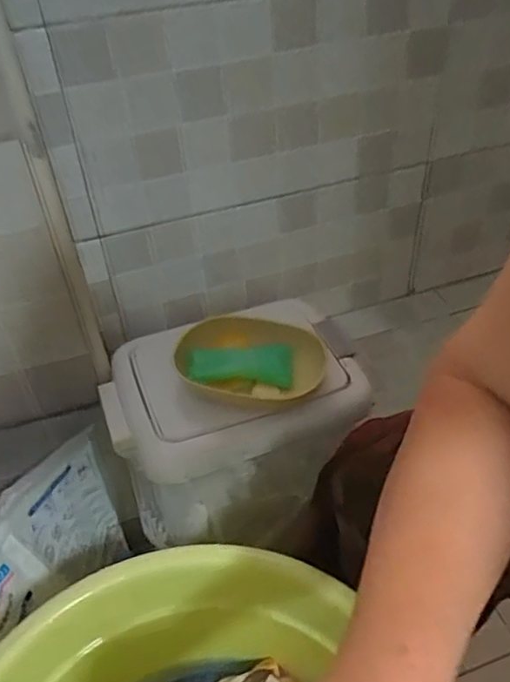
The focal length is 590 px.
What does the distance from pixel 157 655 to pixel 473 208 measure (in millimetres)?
1020

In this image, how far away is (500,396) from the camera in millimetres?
323

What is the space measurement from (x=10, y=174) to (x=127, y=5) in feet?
1.57

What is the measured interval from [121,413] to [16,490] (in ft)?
0.40

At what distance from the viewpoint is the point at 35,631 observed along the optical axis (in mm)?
444

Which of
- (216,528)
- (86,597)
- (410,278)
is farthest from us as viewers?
(410,278)

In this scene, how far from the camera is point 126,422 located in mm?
586

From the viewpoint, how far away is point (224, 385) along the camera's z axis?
579mm

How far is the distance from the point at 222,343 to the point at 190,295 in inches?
19.94

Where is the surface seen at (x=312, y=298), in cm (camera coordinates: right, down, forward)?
(11.9, -8.9, 123.1)

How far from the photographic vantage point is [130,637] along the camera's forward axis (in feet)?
1.67

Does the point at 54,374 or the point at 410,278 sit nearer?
the point at 54,374

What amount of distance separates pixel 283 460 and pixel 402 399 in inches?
27.11

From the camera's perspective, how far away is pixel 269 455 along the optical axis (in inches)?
22.68

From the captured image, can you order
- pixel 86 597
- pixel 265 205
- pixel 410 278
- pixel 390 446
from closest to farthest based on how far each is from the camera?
pixel 390 446 → pixel 86 597 → pixel 265 205 → pixel 410 278

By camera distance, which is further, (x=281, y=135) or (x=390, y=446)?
(x=281, y=135)

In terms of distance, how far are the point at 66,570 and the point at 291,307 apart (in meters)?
0.71

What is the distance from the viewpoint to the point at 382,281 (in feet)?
4.13

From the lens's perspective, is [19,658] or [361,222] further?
[361,222]

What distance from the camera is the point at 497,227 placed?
48.87 inches

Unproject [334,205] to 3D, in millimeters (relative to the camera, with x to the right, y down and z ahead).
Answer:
(149, -252, 1111)

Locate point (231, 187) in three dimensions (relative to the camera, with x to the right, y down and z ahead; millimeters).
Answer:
(-40, -263, 1019)

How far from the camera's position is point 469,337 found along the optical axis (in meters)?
0.34
